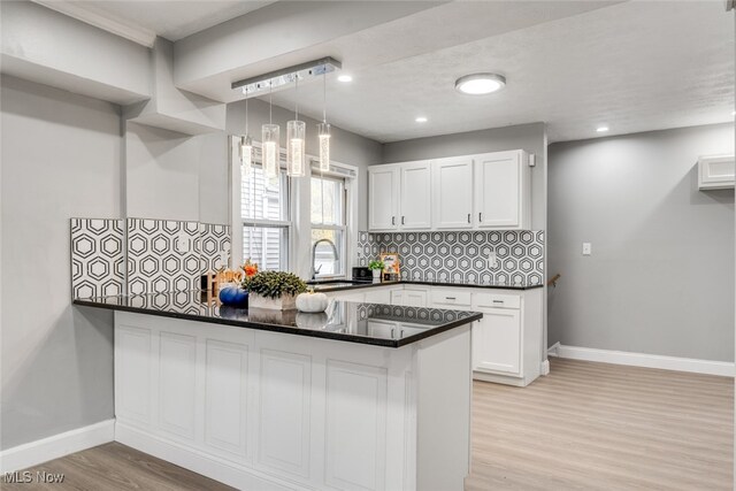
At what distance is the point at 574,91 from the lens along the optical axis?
386 cm

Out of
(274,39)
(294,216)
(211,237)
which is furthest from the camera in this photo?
(294,216)

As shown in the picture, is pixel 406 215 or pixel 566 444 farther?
pixel 406 215

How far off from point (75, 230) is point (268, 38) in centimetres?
162

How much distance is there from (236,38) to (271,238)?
208cm

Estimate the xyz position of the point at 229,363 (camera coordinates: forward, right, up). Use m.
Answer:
(2.48, -0.72, -0.62)

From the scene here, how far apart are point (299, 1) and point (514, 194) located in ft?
9.87

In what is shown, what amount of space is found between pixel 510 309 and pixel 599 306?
5.37 ft

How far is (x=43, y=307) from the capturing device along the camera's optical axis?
2.72 m

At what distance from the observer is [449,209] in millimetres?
5043

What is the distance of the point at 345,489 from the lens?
6.91 ft

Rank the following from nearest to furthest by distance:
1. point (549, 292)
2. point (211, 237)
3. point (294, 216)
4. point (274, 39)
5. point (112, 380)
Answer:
point (274, 39) → point (112, 380) → point (211, 237) → point (294, 216) → point (549, 292)

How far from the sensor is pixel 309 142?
4.62 metres

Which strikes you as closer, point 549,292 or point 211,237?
point 211,237

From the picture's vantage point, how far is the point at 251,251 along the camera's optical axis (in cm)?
412

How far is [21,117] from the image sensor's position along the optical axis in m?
2.63

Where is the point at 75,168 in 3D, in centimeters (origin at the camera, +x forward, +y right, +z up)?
(287, -176, 46)

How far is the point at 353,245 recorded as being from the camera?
5.32m

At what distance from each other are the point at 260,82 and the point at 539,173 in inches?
124

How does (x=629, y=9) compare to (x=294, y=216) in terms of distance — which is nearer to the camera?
(x=629, y=9)

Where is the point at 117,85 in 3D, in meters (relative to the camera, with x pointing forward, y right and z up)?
(2.76, -1.45, 0.92)

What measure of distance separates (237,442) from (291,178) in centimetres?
268

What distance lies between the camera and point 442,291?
4836 millimetres
